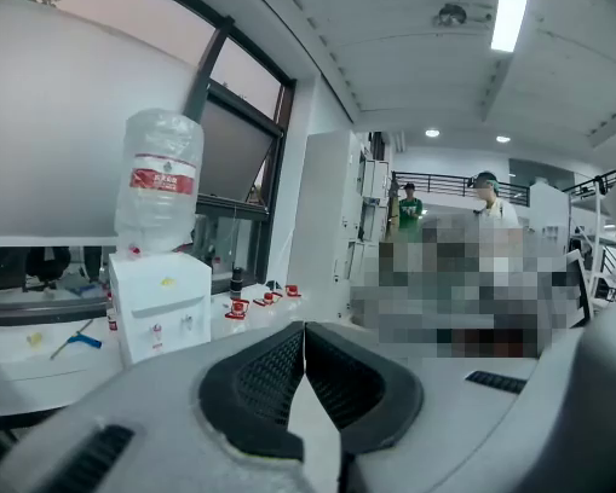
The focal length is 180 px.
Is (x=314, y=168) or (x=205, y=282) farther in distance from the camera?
(x=314, y=168)

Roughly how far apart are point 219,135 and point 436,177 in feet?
23.226

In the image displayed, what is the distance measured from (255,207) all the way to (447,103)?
8.947 feet

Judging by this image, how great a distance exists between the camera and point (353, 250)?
6.122ft

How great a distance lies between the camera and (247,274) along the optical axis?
176.5 centimetres

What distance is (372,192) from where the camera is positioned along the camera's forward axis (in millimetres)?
1780

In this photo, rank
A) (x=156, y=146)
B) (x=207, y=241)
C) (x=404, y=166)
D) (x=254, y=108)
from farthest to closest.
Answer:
(x=404, y=166), (x=207, y=241), (x=254, y=108), (x=156, y=146)

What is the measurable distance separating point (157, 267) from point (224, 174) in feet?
3.583

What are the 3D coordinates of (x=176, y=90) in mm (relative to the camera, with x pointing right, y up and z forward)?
(-813, 957, 737)

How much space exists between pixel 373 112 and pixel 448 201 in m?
5.173

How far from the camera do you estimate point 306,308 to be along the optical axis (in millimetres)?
1448

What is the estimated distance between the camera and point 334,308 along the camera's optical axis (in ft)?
5.267

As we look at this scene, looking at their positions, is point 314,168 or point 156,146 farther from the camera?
point 314,168

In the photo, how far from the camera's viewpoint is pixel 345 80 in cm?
173.6

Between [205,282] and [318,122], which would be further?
[318,122]

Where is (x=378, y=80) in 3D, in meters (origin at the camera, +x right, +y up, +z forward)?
(0.865, 1.974, 1.619)

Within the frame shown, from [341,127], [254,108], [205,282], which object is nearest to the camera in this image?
[205,282]

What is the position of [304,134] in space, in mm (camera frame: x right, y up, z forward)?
(-28, 1022, 1493)

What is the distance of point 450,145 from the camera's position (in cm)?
463.5

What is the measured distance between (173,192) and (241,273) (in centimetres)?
95.8

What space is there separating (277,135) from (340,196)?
86.4cm

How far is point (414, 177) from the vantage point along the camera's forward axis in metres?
5.969

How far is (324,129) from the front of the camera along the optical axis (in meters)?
1.730
